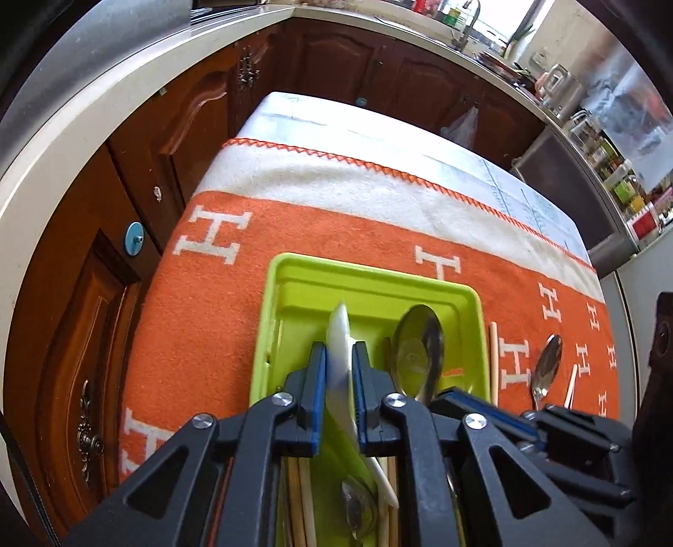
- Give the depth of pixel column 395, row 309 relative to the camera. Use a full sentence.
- In camera coordinates, pixel column 395, row 309 has a depth of 15.0 centimeters.
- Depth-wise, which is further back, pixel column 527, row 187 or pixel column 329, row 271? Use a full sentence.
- Between pixel column 329, row 271 and pixel column 527, row 187, the one that lies farther from the camera is pixel column 527, row 187.
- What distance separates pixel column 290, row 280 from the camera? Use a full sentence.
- Measured from the camera, pixel column 290, row 280 is 13.0 centimeters away.
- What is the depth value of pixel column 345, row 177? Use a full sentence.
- The z-distance from the camera to pixel column 345, row 177 is 21.7 centimeters.
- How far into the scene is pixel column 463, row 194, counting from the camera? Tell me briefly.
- The depth of pixel column 463, row 194 is 26.1 centimeters.
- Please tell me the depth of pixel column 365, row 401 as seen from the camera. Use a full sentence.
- The distance from the camera to pixel column 365, row 401 is 7.9 centimeters.
